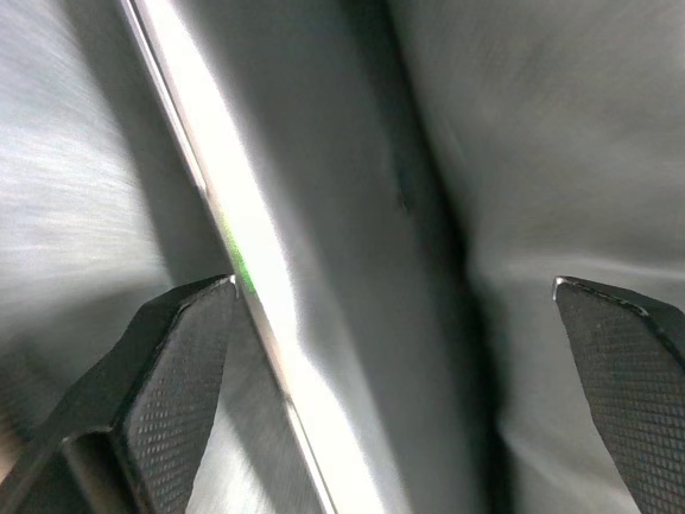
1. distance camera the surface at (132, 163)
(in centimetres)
8.9 centimetres.
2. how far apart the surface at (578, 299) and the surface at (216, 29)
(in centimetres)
I'd say 9.5 centimetres.
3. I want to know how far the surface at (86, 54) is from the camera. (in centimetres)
It's roughly 9.7 centimetres from the lens.
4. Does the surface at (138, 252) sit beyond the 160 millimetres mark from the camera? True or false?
false
